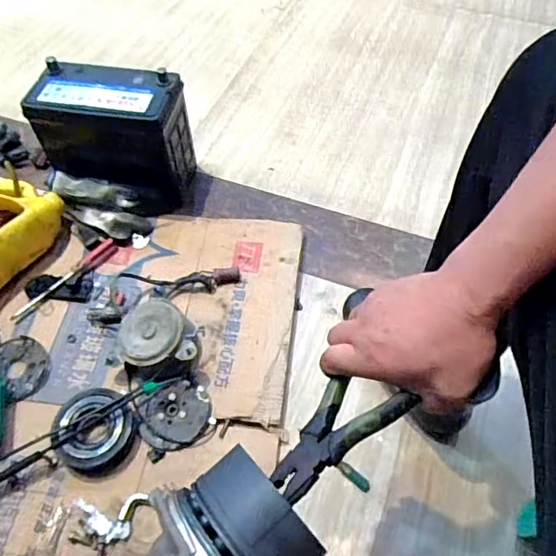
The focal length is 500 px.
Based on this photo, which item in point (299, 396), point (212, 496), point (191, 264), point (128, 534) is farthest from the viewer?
point (191, 264)

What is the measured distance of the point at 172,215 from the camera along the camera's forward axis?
0.91m

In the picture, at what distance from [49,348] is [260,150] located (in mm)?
551

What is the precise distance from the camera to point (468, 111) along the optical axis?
3.602 feet

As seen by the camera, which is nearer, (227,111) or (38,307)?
(38,307)

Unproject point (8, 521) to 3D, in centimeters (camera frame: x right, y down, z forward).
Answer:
(-34.2, 30.9, 63.6)

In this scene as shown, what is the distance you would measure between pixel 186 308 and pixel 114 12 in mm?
1213

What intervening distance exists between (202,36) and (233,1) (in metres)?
0.19

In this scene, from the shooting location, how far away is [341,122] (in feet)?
3.54

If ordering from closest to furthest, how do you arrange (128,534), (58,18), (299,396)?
1. (128,534)
2. (299,396)
3. (58,18)

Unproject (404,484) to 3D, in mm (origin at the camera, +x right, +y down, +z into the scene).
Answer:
(167, 272, 660)

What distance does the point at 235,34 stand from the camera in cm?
125.8

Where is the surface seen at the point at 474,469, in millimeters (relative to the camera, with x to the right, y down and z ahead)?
(265, 258, 675)

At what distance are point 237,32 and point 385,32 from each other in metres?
0.37

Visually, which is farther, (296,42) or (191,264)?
(296,42)

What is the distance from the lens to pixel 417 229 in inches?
36.15

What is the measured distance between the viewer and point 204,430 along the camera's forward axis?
2.252 ft

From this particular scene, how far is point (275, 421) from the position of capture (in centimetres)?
69.0

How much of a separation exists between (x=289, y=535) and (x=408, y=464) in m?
0.41

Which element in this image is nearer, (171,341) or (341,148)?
(171,341)

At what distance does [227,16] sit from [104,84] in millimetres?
624

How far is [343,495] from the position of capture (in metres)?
0.65

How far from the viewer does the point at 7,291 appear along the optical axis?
31.63 inches
